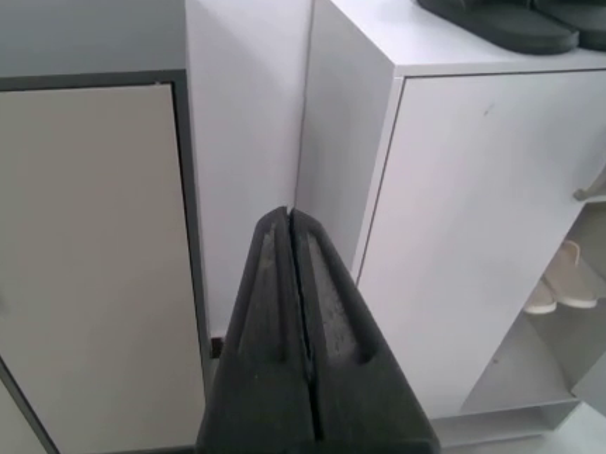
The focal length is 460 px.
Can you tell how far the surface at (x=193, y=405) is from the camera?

634mm

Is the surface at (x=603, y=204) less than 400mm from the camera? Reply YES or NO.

NO

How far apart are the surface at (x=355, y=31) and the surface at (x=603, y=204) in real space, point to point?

586mm

